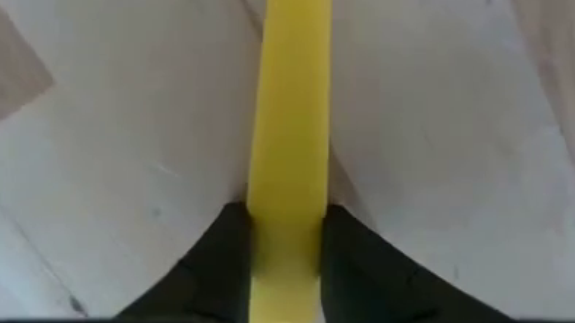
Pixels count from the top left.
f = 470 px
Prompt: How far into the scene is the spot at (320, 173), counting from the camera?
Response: Approx. 9.5 centimetres

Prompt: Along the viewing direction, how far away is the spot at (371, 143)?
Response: Approx. 10.0 centimetres

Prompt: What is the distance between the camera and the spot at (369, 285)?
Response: Approx. 7.1 centimetres

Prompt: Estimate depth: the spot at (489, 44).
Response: Approx. 9.2 centimetres

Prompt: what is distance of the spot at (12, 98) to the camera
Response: Approx. 9.1 centimetres

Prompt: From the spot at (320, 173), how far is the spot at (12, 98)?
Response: Approx. 6.4 centimetres

